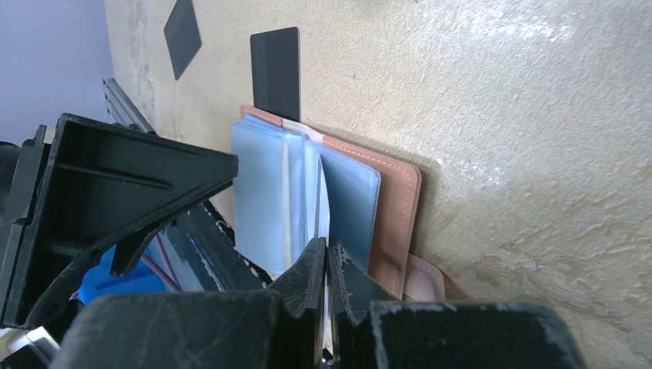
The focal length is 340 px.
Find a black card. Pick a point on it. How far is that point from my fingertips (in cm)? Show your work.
Where the fingertips would meet: at (327, 248), depth: about 14.8 cm
Black card: at (274, 44), depth: about 19.7 cm
Forward = object depth - fingertip depth = 19.7 - 14.8 = 4.9 cm
Right of the fingertips: about -3.2 cm
Down from the fingertips: about -11.2 cm
Distance = sqrt(forward^2 + right^2 + down^2) = sqrt(4.9^2 + (-3.2)^2 + (-11.2)^2) = 12.6 cm
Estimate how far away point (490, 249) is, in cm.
12.1
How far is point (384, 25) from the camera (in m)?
0.136
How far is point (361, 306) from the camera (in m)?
0.074
